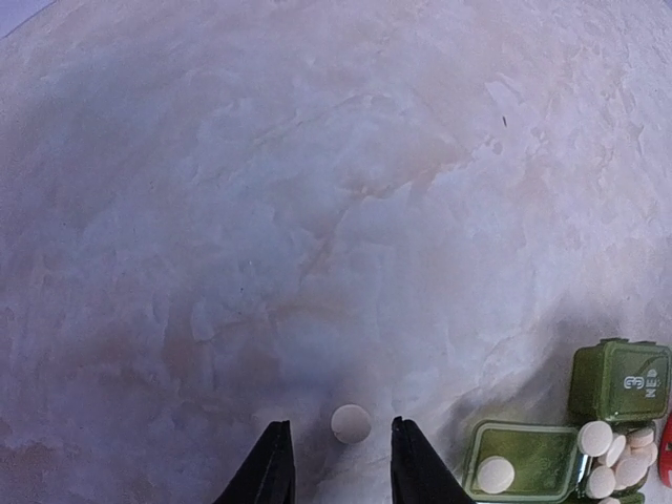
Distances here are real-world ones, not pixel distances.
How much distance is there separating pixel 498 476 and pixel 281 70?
0.167 meters

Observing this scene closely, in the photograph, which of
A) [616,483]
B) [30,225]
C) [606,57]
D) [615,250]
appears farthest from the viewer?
[606,57]

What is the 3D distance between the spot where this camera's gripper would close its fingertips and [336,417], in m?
0.014

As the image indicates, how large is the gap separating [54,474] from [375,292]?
137 millimetres

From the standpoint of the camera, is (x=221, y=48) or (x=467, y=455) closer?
(x=467, y=455)

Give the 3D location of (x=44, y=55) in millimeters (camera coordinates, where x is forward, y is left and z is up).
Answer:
(129, 150, 101)

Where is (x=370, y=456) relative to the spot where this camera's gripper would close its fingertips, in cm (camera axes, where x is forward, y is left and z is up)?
(1.2, -0.9, -1.4)

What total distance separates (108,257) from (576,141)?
206mm

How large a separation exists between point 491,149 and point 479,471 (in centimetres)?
12.0

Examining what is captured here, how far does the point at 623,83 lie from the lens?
17.0 cm

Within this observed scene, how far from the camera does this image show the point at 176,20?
0.140m

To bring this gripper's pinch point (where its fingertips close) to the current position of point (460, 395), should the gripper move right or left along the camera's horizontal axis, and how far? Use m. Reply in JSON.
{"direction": "right", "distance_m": 0.040}

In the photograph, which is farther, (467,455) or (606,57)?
(606,57)

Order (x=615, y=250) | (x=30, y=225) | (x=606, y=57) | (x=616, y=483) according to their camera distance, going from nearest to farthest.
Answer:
(x=616, y=483) → (x=30, y=225) → (x=615, y=250) → (x=606, y=57)

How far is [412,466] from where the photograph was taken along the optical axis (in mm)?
70

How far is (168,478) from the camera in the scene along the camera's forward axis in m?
0.097

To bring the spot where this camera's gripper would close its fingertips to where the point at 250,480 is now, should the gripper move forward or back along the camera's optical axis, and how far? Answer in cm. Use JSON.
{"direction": "back", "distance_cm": 3.0}

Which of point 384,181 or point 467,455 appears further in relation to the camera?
point 384,181

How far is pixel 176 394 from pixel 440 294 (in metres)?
0.093

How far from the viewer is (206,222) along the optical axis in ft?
0.390

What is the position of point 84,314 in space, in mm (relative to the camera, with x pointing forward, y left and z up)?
(106, 87, -21)

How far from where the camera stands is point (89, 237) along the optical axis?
0.369 ft

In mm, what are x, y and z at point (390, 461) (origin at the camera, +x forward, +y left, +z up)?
(106, -17, -68)

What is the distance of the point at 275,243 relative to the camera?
12.0 cm

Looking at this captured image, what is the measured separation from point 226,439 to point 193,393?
0.70 inches

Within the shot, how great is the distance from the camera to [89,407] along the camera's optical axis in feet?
0.323

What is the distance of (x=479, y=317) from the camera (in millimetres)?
122
